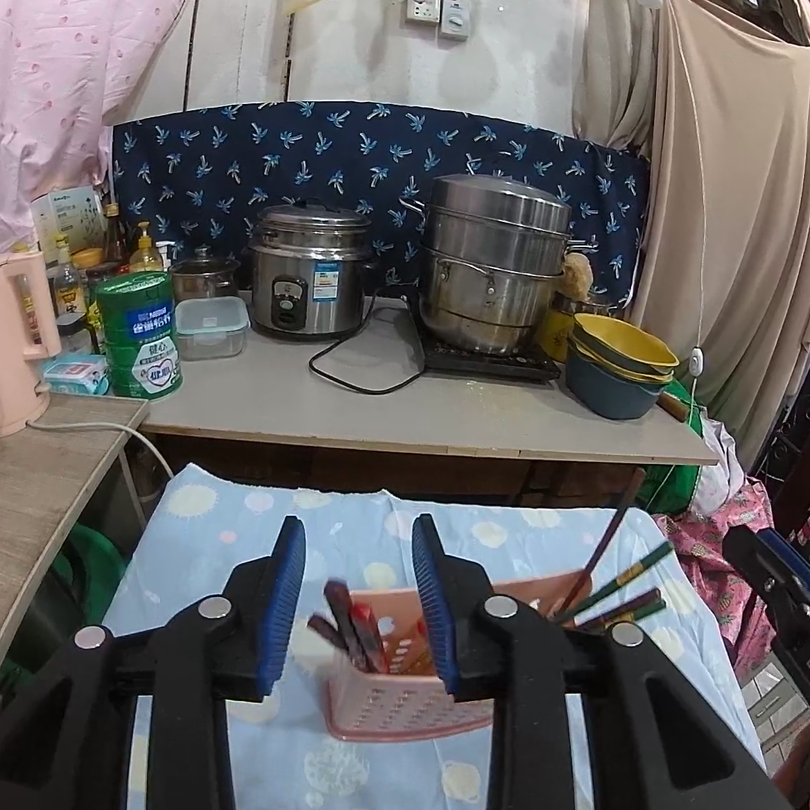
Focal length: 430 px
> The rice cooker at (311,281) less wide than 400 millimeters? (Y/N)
Y.
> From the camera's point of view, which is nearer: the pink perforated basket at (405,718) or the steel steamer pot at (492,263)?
The pink perforated basket sits closer.
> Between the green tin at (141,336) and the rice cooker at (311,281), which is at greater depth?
The rice cooker is more distant.
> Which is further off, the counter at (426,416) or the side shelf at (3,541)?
That would be the counter.
